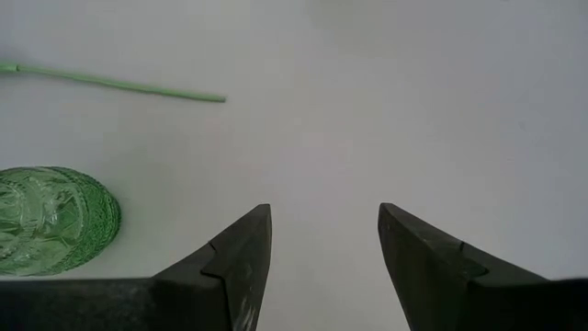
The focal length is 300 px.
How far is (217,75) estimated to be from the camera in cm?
27.7

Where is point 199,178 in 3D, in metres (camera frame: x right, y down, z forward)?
(-0.084, 0.010, 0.260)

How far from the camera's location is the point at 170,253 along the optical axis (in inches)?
9.78

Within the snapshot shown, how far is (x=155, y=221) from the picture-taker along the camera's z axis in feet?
0.831

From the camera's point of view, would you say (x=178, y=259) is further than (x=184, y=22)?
No

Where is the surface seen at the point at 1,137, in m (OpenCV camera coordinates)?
(-0.266, -0.026, 0.267)

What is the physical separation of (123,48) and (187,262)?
0.293 meters

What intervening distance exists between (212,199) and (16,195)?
0.124 m

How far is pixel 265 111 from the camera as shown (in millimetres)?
270

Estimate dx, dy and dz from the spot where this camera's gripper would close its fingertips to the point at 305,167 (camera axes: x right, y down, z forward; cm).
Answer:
(-0.4, -1.8, 15.2)

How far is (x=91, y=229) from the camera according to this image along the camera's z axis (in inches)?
7.83

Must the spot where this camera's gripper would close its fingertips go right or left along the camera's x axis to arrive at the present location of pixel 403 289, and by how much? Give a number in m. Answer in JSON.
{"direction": "right", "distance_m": 0.020}

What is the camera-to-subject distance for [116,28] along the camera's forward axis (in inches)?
11.31

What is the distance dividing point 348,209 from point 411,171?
64 mm

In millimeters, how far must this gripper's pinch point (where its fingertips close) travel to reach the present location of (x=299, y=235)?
147

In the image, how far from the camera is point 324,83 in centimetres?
27.5

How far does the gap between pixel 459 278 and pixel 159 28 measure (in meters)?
0.321

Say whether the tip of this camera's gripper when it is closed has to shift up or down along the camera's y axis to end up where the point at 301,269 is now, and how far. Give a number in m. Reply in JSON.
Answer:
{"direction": "down", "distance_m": 0.066}

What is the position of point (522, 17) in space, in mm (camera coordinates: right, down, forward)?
(216, -143, 286)

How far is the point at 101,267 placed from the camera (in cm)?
24.7

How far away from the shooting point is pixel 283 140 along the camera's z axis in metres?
0.265

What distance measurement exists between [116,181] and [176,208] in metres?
0.060

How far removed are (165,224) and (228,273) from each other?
0.713 ft
